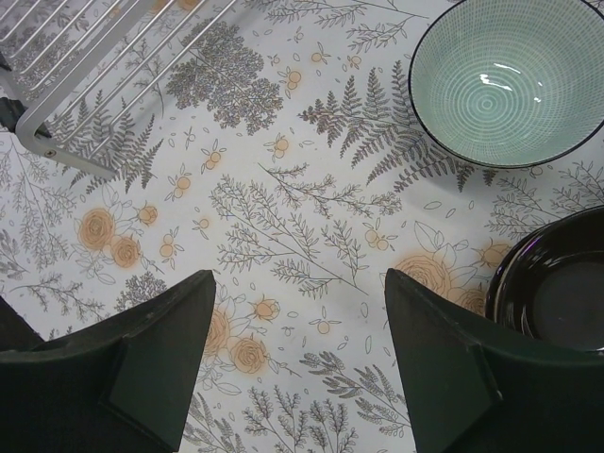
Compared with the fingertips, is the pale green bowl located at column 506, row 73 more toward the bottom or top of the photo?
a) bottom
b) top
b
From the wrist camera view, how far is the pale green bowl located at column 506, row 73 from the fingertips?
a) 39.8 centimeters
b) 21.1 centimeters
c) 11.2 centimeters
b
